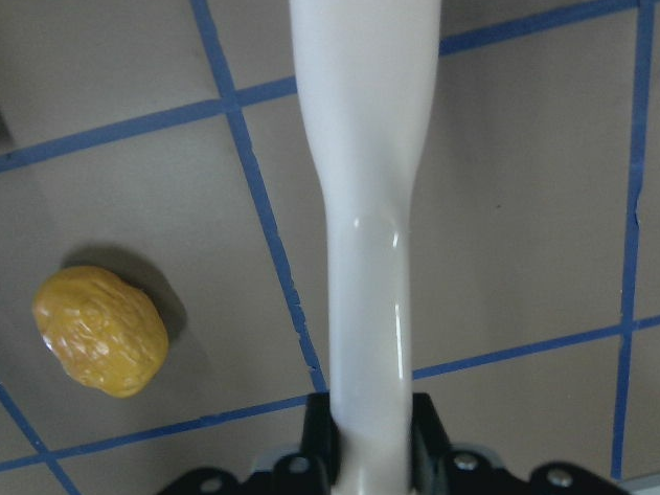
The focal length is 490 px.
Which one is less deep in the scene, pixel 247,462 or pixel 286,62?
pixel 286,62
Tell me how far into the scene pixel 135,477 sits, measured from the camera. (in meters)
0.426 m or so.
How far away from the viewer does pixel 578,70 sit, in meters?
It's roughly 0.289 m from the lens.
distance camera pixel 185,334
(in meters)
The depth is 0.361 m.
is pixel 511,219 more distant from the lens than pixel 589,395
No
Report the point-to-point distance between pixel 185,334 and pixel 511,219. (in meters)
~0.248 m
